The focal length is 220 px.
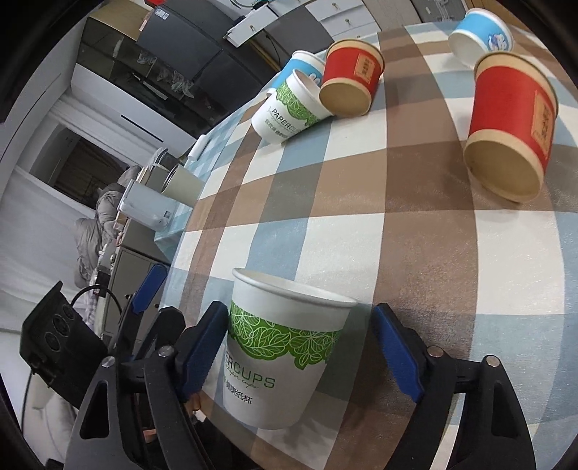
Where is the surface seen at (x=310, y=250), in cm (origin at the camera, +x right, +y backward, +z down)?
(0.9, -17.6, 0.0)

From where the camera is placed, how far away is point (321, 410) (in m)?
0.119

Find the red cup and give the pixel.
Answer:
(510,132)

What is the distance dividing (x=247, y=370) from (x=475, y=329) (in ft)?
0.401

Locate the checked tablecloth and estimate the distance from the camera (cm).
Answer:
(397, 202), 14.4 cm

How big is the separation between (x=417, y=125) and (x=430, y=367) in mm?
187

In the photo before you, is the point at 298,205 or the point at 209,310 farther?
the point at 298,205

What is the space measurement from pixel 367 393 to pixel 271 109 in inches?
10.91

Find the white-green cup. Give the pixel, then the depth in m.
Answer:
[281,347], 0.090 m

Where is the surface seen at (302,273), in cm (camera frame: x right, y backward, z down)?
(0.3, -17.2, 1.9)

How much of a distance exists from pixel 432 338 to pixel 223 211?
0.922 ft

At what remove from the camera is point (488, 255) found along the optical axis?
9.4 centimetres

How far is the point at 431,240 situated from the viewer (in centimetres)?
12.0

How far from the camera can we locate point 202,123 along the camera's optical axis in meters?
2.152

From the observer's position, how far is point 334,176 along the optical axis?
19.0 cm

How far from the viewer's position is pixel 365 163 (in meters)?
0.174

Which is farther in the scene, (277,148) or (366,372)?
(277,148)

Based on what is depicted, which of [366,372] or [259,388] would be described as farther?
[366,372]

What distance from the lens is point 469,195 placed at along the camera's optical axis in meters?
0.111

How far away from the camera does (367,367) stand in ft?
0.381
